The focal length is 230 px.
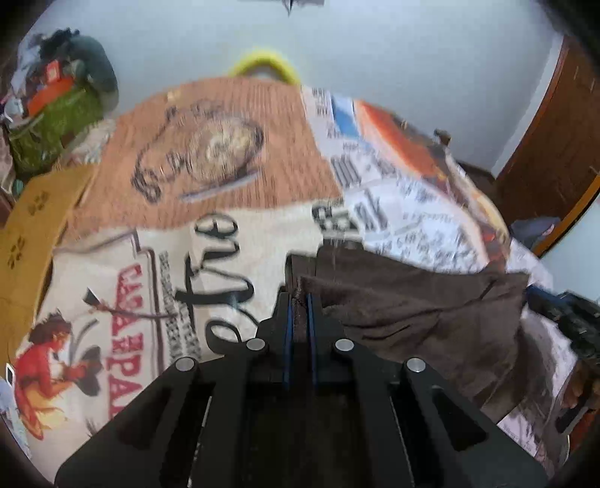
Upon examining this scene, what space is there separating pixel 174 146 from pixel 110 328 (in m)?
0.298

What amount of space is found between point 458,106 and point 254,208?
1674 mm

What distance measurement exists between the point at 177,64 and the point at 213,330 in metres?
1.284

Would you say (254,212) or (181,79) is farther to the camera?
(181,79)

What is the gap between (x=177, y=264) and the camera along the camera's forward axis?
8.77 inches

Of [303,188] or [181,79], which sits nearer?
[303,188]

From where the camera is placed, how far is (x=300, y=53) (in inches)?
34.03

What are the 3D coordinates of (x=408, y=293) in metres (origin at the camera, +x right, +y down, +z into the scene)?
(0.089, 0.042, 0.175)

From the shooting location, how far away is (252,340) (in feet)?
0.271

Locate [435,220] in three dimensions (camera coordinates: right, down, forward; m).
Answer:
(0.152, -0.025, 0.230)

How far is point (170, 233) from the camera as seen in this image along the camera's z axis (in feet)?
0.847

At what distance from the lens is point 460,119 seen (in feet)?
3.902

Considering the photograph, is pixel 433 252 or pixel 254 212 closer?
pixel 433 252

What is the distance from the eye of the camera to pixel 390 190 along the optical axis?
0.865 feet

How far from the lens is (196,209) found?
280mm

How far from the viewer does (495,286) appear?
158 mm

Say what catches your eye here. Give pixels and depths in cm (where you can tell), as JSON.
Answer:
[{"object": "wooden door", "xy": [555, 143]}, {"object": "tan board", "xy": [30, 225]}, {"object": "brown garment", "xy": [413, 312], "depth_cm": 16.2}]

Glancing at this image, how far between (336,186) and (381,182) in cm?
5.9
